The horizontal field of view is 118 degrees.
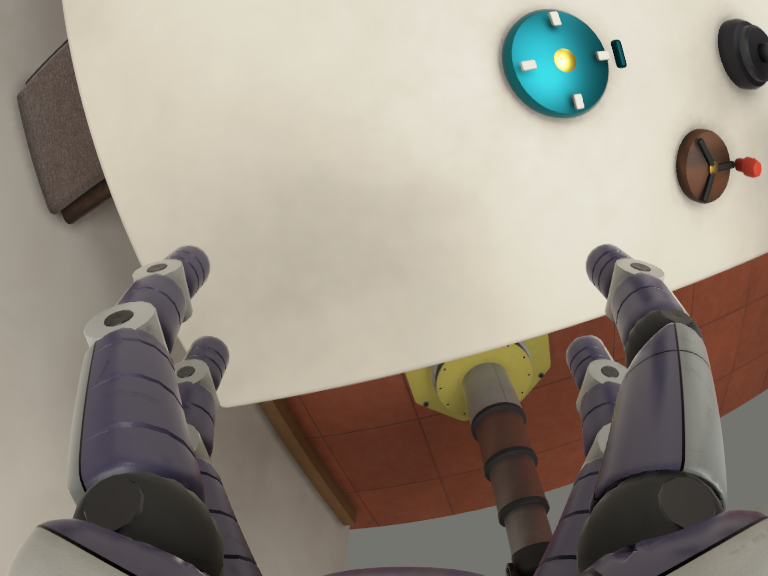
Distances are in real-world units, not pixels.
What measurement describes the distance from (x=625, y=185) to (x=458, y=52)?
0.816ft

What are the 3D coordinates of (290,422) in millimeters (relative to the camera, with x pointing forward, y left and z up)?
(1488, 399, -575)

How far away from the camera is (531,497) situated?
72.6 centimetres

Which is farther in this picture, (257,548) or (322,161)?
(257,548)

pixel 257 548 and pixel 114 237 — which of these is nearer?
pixel 114 237

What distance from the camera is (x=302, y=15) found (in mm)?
311

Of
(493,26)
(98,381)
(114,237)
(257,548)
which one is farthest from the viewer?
(257,548)

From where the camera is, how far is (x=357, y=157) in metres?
0.375

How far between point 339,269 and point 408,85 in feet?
0.714

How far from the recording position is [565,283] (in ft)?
1.394

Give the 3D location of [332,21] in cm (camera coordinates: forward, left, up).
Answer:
(31.5, 5.3, 27.5)

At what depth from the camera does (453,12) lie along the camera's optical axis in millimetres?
307

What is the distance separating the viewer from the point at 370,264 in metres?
0.423

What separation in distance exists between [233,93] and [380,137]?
0.171 meters

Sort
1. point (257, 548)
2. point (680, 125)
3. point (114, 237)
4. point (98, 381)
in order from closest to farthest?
point (98, 381) → point (680, 125) → point (114, 237) → point (257, 548)

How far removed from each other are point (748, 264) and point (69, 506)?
258.8 cm

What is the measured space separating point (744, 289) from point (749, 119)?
5.204 feet

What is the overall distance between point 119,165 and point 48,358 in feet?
1.784

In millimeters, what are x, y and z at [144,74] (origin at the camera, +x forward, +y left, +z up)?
(330, 287, 256)

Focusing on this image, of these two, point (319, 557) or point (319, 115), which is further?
point (319, 557)

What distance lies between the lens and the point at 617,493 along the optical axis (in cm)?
5.1

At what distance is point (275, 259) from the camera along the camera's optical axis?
0.423 meters

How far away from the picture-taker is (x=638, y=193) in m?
0.374
